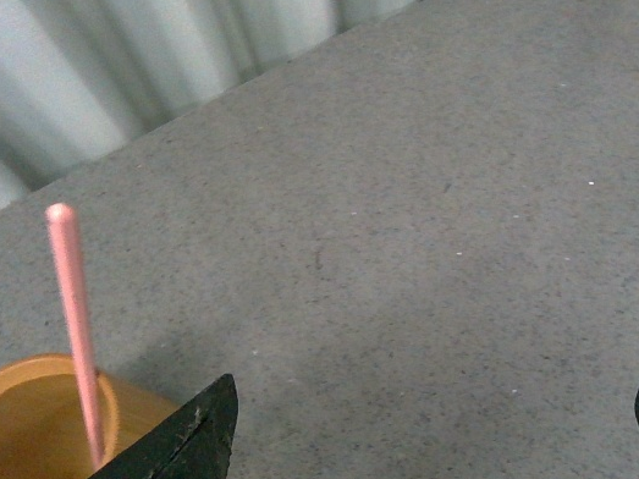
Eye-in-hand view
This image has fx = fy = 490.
Q: In the wrist view, how should the gripper be shifted to sit in line with the holder @ (38, 438)? Answer in a sentence.
A: Lining the jaws up with the holder @ (38, 438) requires a translation of 18.7 cm left and 12.5 cm down.
Q: how far ahead of the gripper tips is the holder @ (38, 438) along its axis
Answer in a sentence.
A: The fingertips would draw even with the holder @ (38, 438) after a forward move of 9.7 cm.
Q: Tell me the along-axis distance from the gripper's tips to the chopstick @ (75, 323). Answer in a sentence.
A: Projected onto the approach axis, the distance from the fingertips to the chopstick @ (75, 323) comes to 7.2 cm.
Q: The chopstick @ (75, 323) sits on which side of the fingers, left or right? Answer in a sentence.
A: In this image, the chopstick @ (75, 323) sits on the gripper's left.
